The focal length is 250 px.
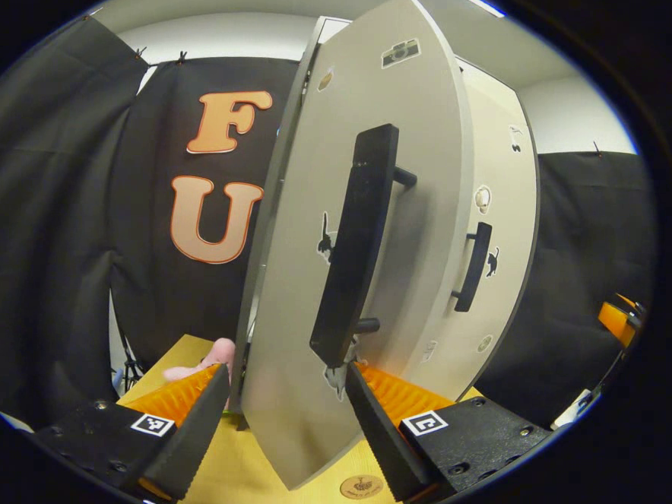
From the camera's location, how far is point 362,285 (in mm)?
117

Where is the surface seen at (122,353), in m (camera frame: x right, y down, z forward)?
(-0.767, 0.453, 0.566)

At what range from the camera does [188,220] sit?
659 millimetres

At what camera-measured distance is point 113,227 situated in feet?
1.756

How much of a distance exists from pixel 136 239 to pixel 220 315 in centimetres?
41.6

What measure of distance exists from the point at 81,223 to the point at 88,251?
0.102 metres

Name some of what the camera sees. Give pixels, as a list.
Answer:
- long black handle (357,246)
- table (251,467)

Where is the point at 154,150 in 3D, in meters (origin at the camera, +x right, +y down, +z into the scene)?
(-0.603, -0.407, 0.594)

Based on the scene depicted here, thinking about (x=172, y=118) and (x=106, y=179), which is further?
(x=172, y=118)

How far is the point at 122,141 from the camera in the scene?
508mm

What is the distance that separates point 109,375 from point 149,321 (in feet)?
1.030

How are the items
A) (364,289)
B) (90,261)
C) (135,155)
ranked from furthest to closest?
(135,155)
(90,261)
(364,289)

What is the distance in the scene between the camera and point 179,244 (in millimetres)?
663

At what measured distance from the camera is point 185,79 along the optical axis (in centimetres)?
58.4

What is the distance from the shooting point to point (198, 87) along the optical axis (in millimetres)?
603

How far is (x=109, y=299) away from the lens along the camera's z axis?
53.2cm

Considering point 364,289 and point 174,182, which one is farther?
point 174,182

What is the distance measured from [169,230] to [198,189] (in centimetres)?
18.5
